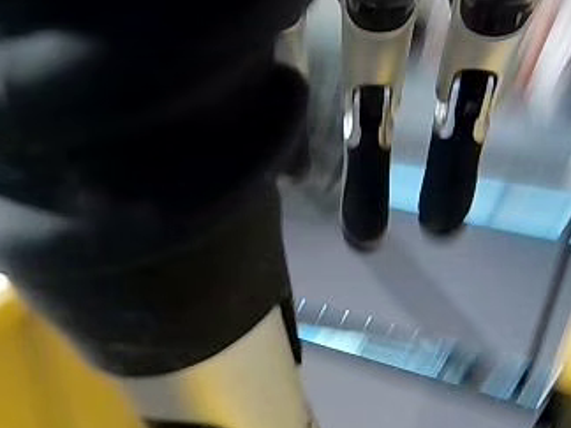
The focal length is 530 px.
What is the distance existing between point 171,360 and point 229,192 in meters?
0.025

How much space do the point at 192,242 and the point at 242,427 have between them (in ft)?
0.111

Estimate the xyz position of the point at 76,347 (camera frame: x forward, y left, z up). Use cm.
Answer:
(7.3, 2.8, -1.8)

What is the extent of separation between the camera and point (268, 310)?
0.080 m

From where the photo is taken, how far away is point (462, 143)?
14.8 cm

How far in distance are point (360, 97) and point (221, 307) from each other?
8.6 cm

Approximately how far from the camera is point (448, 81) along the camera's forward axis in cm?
14.2

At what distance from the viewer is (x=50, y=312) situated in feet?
0.226

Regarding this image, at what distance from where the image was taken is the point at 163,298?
67 millimetres

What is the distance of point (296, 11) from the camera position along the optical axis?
61 mm

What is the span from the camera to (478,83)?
0.457ft

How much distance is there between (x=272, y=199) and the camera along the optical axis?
71mm

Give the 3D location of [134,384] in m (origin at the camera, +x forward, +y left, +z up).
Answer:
(0.076, 0.021, -0.024)

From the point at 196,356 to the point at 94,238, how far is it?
2.2 centimetres

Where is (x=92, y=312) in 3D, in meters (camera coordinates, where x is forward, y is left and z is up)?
(0.068, 0.023, -0.012)

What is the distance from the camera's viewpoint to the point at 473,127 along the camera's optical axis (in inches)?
5.78

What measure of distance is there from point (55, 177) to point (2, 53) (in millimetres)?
13
